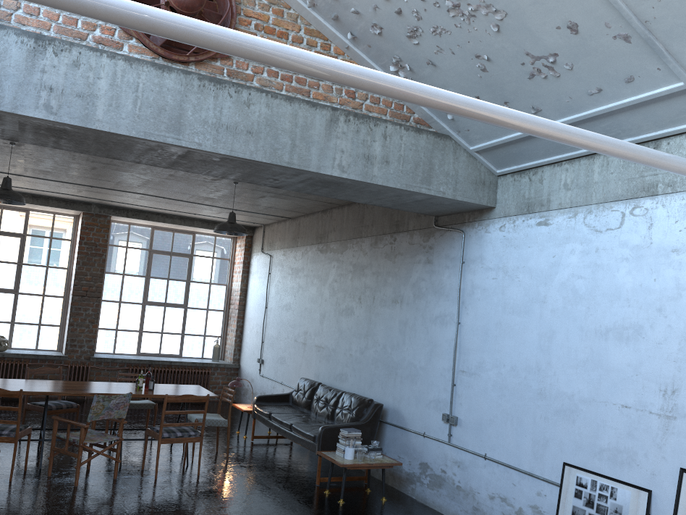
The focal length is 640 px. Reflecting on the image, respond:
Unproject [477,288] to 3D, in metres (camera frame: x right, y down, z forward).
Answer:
(1.49, 0.35, 7.14)

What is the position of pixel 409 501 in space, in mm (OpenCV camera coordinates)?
(788, 2873, 7576)

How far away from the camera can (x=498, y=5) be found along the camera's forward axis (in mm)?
4856

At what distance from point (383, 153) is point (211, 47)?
13.5 feet

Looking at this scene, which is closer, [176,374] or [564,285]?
[564,285]

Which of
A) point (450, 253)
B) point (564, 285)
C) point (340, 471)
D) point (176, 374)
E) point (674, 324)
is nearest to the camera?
point (674, 324)

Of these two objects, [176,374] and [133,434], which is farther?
[176,374]

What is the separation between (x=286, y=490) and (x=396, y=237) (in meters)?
3.56

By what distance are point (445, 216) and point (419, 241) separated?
1.99 ft

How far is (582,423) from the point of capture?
5.63 m

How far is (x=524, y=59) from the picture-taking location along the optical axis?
524cm

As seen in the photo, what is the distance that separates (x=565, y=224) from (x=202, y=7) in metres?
3.82

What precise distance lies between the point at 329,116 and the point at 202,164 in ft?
4.29

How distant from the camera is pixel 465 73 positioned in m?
5.77

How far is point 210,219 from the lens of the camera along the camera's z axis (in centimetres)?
1385

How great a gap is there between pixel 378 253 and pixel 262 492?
3625 mm

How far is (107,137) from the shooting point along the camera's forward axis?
214 inches

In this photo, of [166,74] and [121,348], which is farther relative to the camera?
[121,348]

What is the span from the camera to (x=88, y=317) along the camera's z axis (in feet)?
42.3

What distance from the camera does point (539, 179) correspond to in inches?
255

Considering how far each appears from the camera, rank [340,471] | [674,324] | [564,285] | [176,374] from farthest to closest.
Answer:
[176,374], [340,471], [564,285], [674,324]

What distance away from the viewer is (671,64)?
14.8 ft

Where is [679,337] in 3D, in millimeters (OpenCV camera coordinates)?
(2564, 611, 4902)
